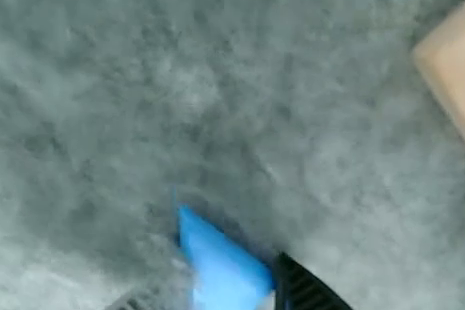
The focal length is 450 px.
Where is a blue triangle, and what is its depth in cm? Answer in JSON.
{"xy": [220, 277], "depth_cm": 10.3}
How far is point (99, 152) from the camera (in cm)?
9.5
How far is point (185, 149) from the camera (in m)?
0.098
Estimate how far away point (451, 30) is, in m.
0.086
